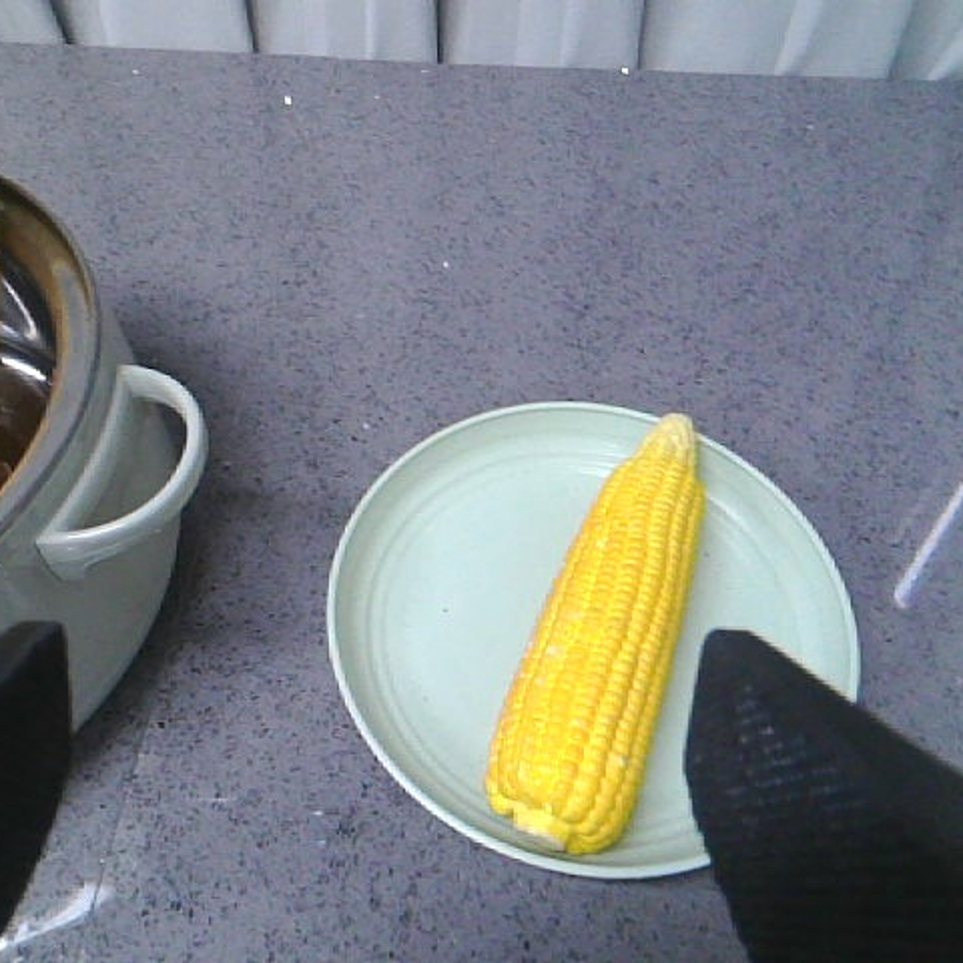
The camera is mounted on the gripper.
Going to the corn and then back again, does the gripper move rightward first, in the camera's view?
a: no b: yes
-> b
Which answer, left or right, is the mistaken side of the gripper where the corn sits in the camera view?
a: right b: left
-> b
